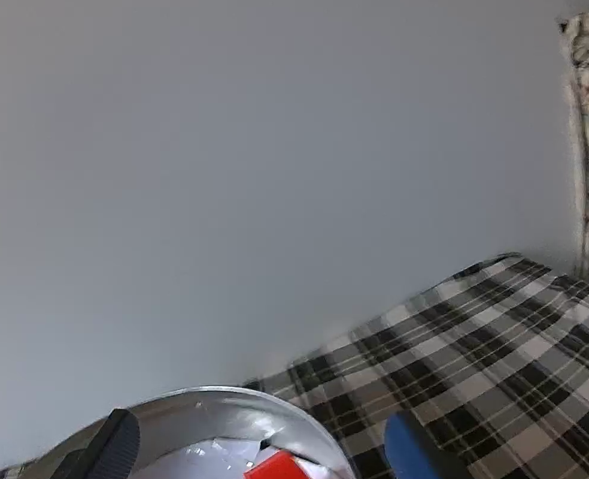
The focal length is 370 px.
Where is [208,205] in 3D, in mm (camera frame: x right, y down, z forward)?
(-75, -32, 321)

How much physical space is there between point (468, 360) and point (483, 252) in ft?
0.595

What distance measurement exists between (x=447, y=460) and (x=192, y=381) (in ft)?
1.039

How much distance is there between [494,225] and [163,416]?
16.05 inches

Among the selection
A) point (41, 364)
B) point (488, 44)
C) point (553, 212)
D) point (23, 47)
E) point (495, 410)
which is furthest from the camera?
point (553, 212)

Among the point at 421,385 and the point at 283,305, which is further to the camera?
the point at 283,305

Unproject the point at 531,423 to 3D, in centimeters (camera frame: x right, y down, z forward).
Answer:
(15.8, 10.7, 18.0)

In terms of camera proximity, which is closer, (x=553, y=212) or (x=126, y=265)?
(x=126, y=265)

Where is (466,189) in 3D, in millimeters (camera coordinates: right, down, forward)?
(193, -63, 383)

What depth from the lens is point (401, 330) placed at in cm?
34.5

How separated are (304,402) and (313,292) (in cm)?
10.8

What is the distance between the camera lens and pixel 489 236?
0.402m

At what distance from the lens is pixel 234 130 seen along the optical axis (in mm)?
315

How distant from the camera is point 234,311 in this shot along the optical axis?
341 mm

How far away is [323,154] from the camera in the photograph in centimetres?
33.8

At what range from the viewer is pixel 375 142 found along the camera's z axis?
34.8 centimetres

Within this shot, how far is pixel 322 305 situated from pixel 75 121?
29.5cm

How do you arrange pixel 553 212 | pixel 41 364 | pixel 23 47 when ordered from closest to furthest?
pixel 23 47 → pixel 41 364 → pixel 553 212

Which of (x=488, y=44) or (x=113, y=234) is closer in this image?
(x=113, y=234)

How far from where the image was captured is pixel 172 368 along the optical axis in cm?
33.4

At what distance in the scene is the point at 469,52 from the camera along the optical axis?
14.05 inches

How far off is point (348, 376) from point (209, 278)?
0.503 ft

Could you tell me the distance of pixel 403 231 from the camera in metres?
0.371
